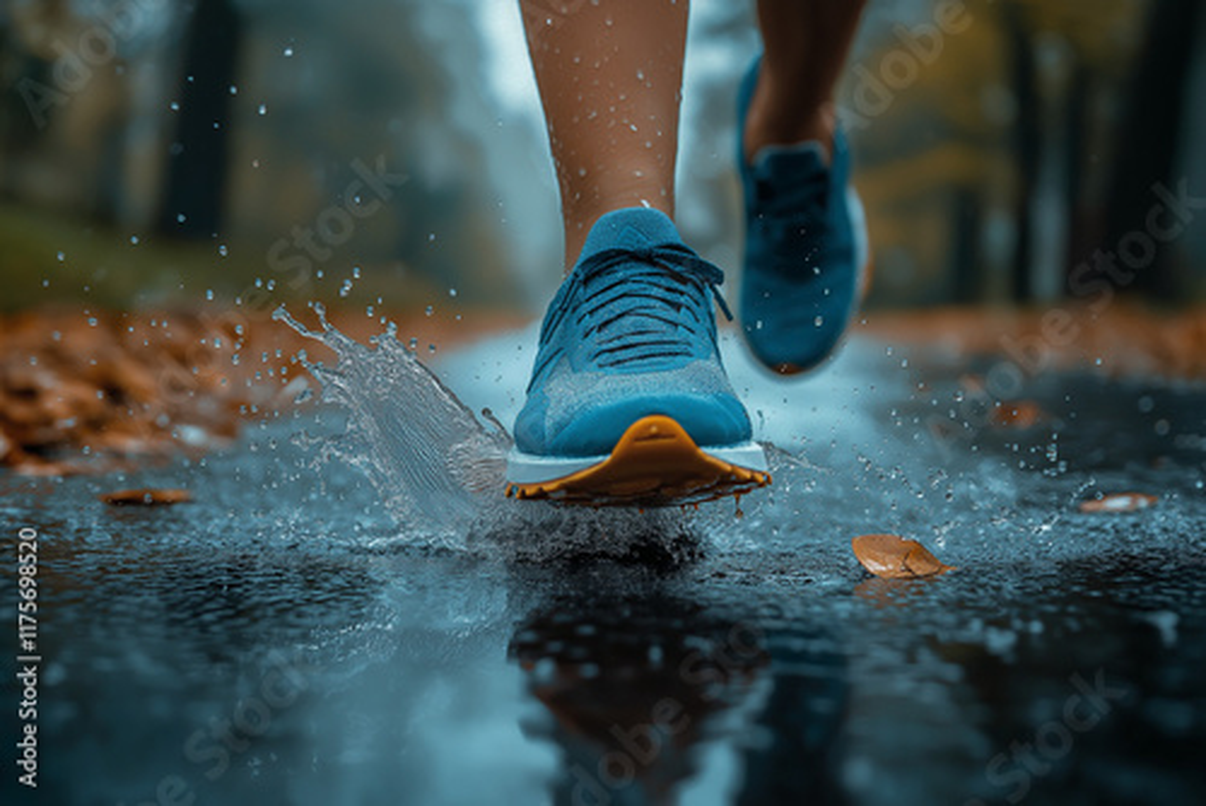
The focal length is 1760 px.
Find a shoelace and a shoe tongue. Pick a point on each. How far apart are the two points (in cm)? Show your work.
Shoelace: pixel (645, 300), depth ≈ 80.6 cm
Shoe tongue: pixel (630, 230), depth ≈ 81.4 cm
Difference in the image plane ≈ 3.3 cm
Depth difference = 81.4 - 80.6 = 0.8 cm
Total distance = sqrt(difference in the image plane^2 + depth difference^2) = sqrt(3.3^2 + 0.8^2) = 3.4 cm
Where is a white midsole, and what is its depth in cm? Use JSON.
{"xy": [575, 464], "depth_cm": 73.3}
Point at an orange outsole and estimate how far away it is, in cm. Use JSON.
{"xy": [647, 474], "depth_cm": 71.7}
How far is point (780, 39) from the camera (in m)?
1.04
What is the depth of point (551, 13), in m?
0.85
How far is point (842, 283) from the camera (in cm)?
114.1
